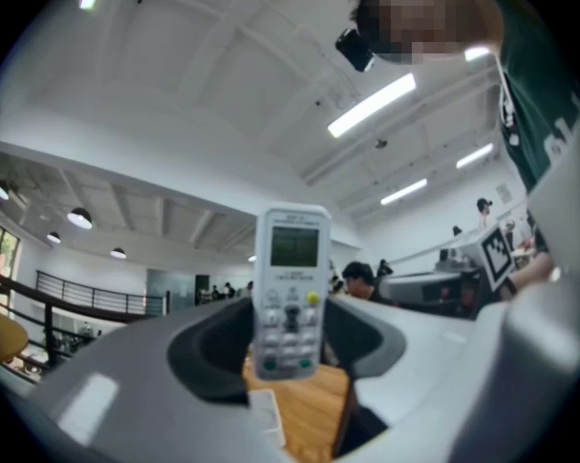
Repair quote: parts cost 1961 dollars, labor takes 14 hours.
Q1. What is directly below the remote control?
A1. A brown wooden surface is below the remote control.

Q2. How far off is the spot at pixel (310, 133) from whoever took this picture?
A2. 235 centimeters.

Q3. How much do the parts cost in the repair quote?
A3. The parts cost 1961 dollars.

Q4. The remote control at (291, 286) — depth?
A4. 9 centimeters.

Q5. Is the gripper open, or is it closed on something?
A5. The gripper is closed on the object between its jaws.

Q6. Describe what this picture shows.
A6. A gripper holds a white remote control with a small screen in a large white room with ceiling lights, a dark railing and several people around.

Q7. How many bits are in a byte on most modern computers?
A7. Eight bits

